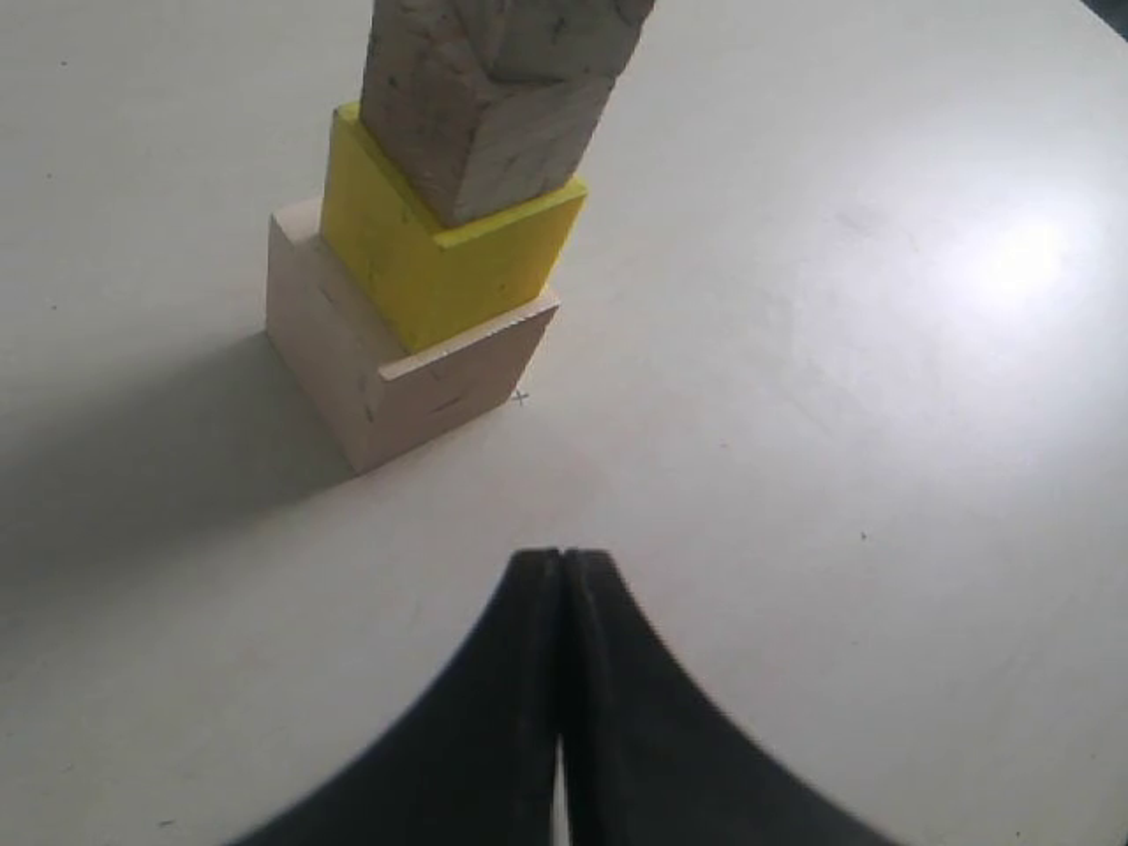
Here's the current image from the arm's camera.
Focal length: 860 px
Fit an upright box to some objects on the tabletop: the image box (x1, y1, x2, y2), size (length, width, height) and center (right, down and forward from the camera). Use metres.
1. beige wooden block: [266, 199, 559, 472], [0.082, 0.075, 0.084], [-0.067, -0.038, 0.351] m

